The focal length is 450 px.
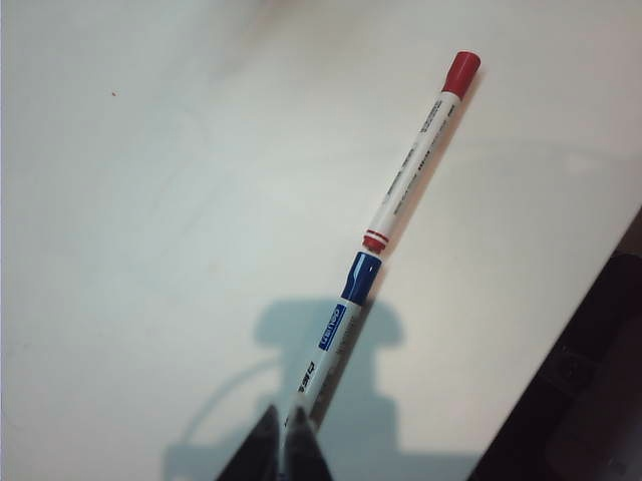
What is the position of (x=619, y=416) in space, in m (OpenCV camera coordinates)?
(0.396, 0.239, 0.623)

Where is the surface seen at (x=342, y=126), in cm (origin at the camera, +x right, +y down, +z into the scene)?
(0.9, -8.0, 31.5)

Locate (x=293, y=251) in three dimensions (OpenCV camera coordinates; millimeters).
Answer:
(-24, 6, 300)

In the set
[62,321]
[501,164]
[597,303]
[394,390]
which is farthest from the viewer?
[597,303]

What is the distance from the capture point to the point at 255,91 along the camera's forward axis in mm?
331

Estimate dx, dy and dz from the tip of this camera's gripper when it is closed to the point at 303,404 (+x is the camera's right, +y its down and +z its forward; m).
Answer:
(-0.006, 0.057, 0.171)

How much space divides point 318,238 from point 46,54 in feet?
0.900

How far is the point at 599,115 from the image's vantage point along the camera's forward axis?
0.949ft

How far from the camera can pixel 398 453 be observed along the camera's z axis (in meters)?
0.263

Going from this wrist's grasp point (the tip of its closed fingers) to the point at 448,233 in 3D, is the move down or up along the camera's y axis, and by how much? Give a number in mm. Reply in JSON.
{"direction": "up", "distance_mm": 43}

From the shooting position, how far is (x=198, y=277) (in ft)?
1.004

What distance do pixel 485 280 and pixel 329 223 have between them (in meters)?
0.103

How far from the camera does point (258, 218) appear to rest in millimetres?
309

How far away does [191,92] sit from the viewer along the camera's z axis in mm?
339

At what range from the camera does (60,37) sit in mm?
369

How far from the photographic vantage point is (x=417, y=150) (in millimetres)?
290

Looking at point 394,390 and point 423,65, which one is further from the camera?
point 423,65

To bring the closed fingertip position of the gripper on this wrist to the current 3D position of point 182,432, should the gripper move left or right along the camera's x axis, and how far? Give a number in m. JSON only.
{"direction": "left", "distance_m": 0.082}

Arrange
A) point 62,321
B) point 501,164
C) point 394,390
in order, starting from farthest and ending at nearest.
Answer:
point 62,321, point 501,164, point 394,390

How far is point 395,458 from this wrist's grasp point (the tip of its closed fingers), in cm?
19.5

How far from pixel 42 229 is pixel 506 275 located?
0.321m

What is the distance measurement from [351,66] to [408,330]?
0.614 feet

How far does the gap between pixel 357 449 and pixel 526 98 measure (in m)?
0.244

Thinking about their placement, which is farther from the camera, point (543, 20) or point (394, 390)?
point (543, 20)

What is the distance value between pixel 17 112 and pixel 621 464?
0.706 metres

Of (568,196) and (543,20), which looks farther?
(543,20)

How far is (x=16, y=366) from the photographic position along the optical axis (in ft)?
1.022
